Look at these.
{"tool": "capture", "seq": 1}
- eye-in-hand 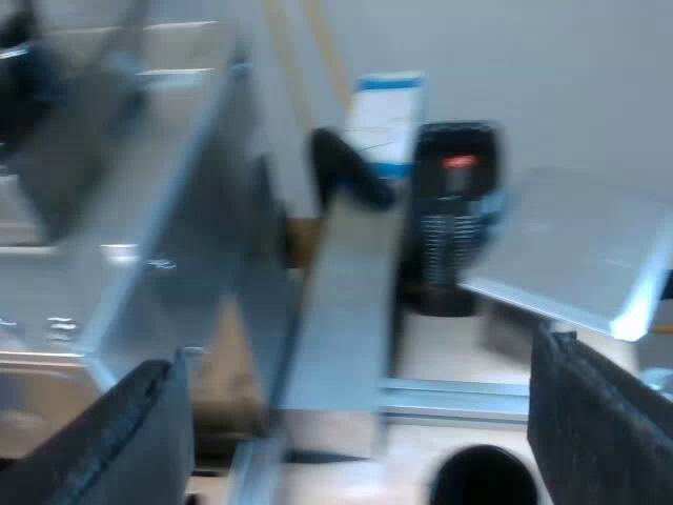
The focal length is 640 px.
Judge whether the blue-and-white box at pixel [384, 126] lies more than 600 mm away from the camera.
yes
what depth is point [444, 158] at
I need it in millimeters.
approx. 610 mm
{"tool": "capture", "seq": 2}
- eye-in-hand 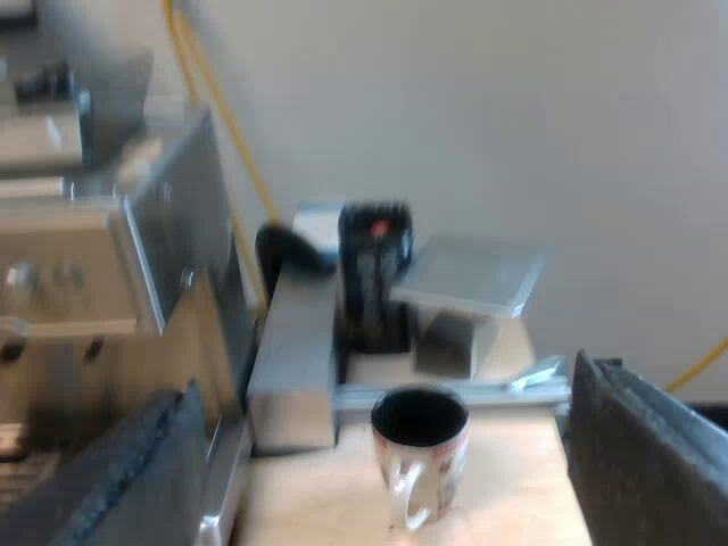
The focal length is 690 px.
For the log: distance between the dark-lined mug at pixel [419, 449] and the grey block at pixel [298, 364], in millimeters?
approx. 187 mm
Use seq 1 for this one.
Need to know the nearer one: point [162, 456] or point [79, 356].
point [162, 456]
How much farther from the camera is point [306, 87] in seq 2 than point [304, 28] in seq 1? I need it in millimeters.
149 mm
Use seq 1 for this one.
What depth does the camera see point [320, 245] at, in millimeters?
approx. 641 mm
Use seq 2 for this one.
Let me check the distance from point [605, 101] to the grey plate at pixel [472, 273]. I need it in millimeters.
approx. 487 mm
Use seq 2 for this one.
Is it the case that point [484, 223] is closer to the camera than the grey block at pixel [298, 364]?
no
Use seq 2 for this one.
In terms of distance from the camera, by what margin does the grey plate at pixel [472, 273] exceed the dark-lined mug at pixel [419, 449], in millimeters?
approx. 210 mm
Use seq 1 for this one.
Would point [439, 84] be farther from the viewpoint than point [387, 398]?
yes
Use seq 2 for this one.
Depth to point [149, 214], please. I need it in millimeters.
approx. 466 mm
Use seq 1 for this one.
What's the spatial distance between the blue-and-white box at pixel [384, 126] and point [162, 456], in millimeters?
approx. 733 mm
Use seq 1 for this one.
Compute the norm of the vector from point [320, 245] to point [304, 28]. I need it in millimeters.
approx. 413 mm
